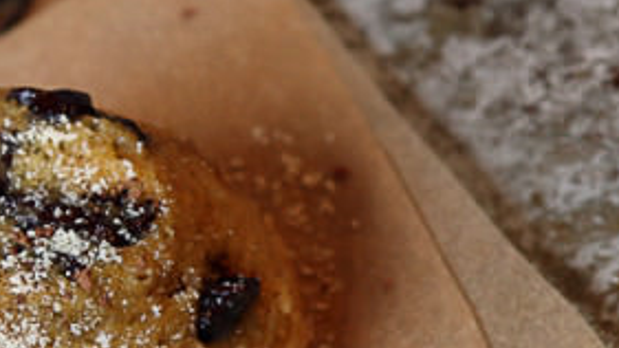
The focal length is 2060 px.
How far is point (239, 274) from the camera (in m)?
0.262
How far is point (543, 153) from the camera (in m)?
0.294
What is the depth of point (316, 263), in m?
0.285
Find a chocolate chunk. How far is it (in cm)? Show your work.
Position in the image: (89, 216)
Edges: (9, 210), (155, 221)
Size in the image = √((155 - 9)² + (221 - 210)²) = 146 px
Physical size ≈ 1.8 cm
Depth = focal length × physical size / size in the image = 2060 × 1.8 / 146 = 25.4 cm
